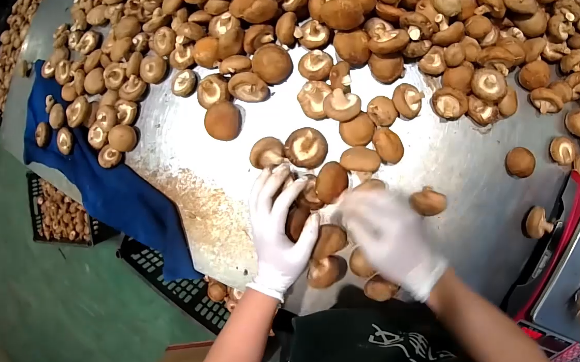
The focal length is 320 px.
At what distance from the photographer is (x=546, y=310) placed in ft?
1.017

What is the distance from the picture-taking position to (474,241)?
16.73 inches

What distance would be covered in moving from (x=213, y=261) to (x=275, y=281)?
5.96 inches

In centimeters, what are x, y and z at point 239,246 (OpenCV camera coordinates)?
(-8.2, 10.0, 49.1)

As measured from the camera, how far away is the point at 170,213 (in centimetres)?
50.5

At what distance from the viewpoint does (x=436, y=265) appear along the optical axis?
0.324m

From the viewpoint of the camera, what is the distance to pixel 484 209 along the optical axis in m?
0.419

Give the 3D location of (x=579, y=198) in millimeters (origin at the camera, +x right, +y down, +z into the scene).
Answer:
(412, 8, 319)

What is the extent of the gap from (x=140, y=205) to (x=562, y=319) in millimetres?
708

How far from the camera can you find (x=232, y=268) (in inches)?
19.52

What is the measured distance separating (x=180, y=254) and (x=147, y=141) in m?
0.197

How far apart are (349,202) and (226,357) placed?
0.248 metres

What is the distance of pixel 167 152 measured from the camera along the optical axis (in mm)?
499

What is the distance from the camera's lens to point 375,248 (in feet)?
1.090

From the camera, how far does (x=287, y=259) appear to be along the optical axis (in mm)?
382

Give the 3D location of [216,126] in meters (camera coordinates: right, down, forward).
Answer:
(-0.106, -0.078, 0.441)
